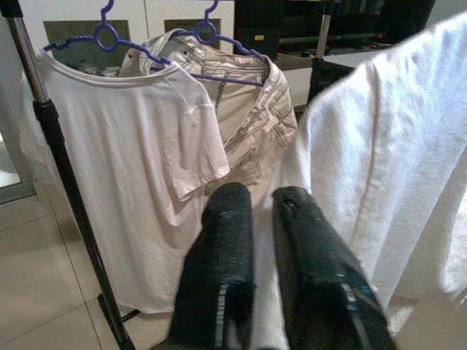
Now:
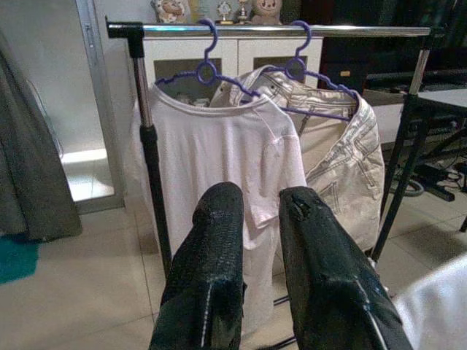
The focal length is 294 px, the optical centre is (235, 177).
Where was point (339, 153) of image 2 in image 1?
[255, 119]
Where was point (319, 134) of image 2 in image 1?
[236, 101]
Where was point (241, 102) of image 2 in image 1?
[151, 70]
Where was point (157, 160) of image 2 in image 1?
[62, 140]
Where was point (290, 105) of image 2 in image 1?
[205, 72]
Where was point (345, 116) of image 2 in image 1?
[259, 81]
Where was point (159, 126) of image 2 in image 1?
[58, 101]
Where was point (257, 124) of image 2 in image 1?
[170, 94]
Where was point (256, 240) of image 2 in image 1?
[181, 213]
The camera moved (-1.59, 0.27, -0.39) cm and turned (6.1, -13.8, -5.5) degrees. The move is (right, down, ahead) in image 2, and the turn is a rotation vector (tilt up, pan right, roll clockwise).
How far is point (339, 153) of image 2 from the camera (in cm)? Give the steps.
In image 1: (255, 119)
Lens distortion: small
Without the rotation = (255, 119) rotated by (-6.1, 13.8, 5.5) degrees = (332, 155)
Parallax in x = 332 − 339 = -7 px, too small to triangulate
Depth ≈ 60.0 cm
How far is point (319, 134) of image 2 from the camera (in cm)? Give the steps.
In image 1: (236, 101)
Lens distortion: small
Without the rotation = (236, 101) rotated by (-6.1, 13.8, 5.5) degrees = (313, 136)
Parallax in x = 313 − 319 = -6 px, too small to triangulate
Depth ≈ 66.4 cm
